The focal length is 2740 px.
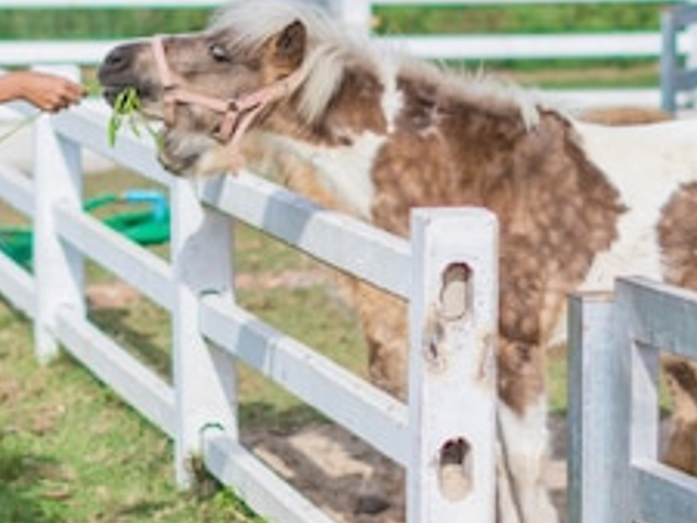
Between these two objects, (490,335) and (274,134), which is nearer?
(490,335)

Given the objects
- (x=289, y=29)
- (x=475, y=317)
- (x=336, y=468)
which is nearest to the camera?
(x=475, y=317)

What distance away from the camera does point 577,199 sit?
7406 mm

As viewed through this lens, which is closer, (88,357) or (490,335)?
(490,335)

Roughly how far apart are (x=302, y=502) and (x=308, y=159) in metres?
0.95

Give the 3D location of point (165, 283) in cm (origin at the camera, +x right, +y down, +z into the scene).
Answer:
(-59, 7, 887)

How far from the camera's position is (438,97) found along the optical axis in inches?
297

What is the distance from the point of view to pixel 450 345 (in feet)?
19.6

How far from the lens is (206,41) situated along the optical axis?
7.48 metres

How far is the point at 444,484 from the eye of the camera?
20.0 ft

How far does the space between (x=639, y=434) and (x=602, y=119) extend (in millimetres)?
2419

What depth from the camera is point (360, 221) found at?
728 cm

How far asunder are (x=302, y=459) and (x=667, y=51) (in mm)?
8986

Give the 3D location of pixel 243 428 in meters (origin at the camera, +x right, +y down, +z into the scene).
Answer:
(-0.37, 0.59, 9.68)

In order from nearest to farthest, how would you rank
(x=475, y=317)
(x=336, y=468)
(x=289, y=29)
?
1. (x=475, y=317)
2. (x=289, y=29)
3. (x=336, y=468)

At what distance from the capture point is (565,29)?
23.6 m

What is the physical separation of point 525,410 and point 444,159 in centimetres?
74

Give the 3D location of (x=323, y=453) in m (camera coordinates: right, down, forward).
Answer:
(-0.08, 0.65, 9.28)

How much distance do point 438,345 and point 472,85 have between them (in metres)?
1.76

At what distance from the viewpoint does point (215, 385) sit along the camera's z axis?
8.49m

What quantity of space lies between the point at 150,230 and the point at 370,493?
186 inches

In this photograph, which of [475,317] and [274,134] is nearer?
[475,317]

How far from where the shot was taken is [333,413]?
6993 millimetres
